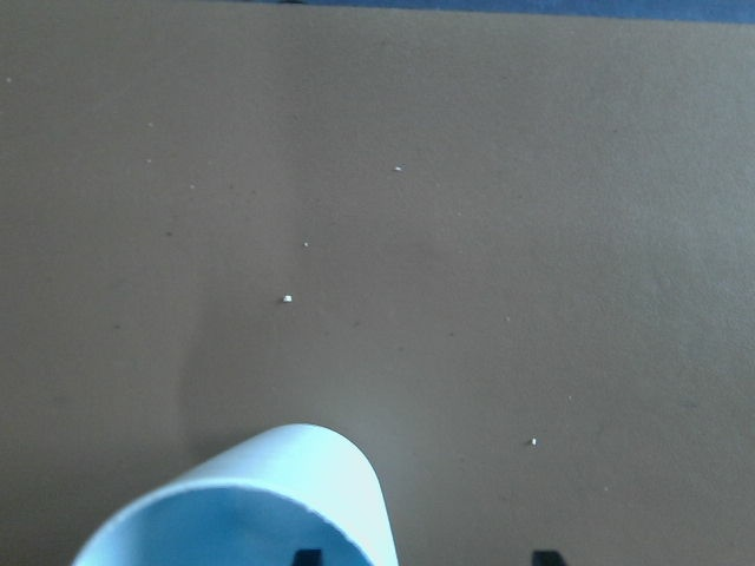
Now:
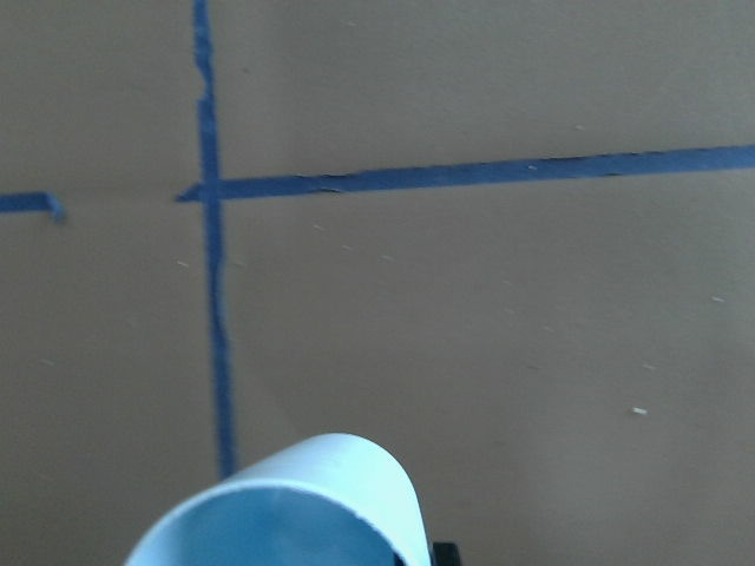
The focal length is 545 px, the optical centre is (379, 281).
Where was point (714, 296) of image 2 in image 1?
[398, 166]
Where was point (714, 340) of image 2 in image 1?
[393, 220]
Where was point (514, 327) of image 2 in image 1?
[157, 183]
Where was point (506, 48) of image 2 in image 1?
out of view
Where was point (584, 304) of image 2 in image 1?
[244, 162]
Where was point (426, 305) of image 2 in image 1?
[51, 146]
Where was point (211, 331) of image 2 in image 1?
out of view
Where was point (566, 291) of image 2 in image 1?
[224, 144]
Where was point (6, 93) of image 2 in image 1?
out of view
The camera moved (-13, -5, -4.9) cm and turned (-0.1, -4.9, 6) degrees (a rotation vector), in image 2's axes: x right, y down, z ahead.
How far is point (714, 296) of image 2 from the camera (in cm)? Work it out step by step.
Match in image 1: (398, 166)
Lens distortion: small
Without the rotation = (398, 166) rotated by (0.1, 4.9, -6) degrees = (433, 161)
Disparity in x = 433 - 714 = -281 px
Pixels from centre = 433 - 379 = 54 px
Depth = (focal length · move right - pixels from centre · move ahead) / disparity = (545 · (-13) - 54 · (-4.9)) / (-281) = (-7085 - (-264.6)) / (-281) = -6820.4 / (-281) = 24.3 cm
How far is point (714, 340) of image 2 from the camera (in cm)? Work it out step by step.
Match in image 1: (393, 220)
Lens distortion: small
Without the rotation = (393, 220) rotated by (0.1, 4.9, -6) degrees = (433, 215)
Disparity in x = 433 - 714 = -281 px
Pixels from centre = 433 - 379 = 54 px
Depth = (focal length · move right - pixels from centre · move ahead) / disparity = (545 · (-13) - 54 · (-4.9)) / (-281) = (-7085 - (-264.6)) / (-281) = -6820.4 / (-281) = 24.3 cm
